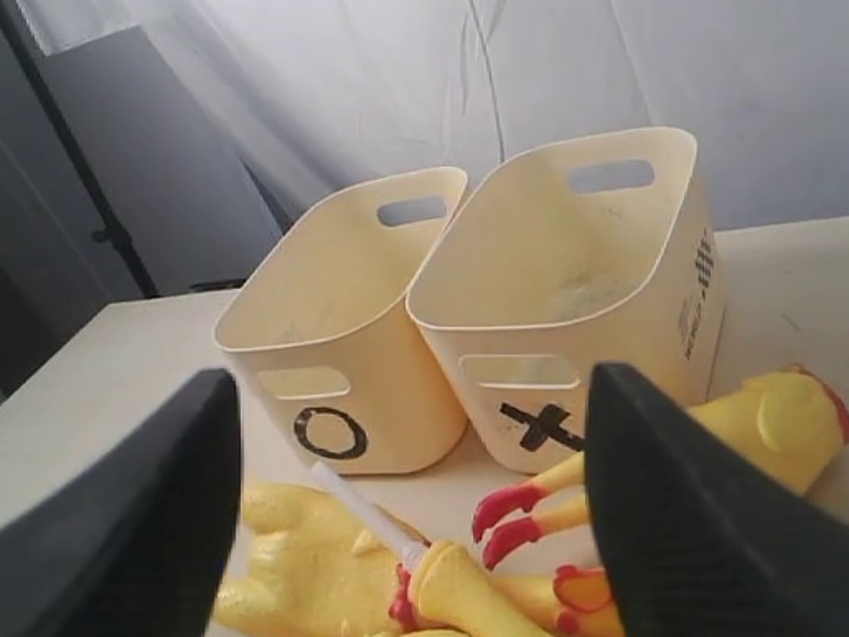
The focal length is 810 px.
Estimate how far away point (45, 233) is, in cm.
186.6
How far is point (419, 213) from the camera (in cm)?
81.7
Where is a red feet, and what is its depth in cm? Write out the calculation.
Position in the image: (516, 533)
Opposite edges: (484, 555), (535, 522)
Apparent size = √((535 − 484)² + (555 − 522)²) = 61 px
True size ≈ 3.6 cm
Distance from the camera = focal length × true size ÷ apparent size = 810 × 3.6 ÷ 61 = 47.8 cm
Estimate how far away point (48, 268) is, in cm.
194.5
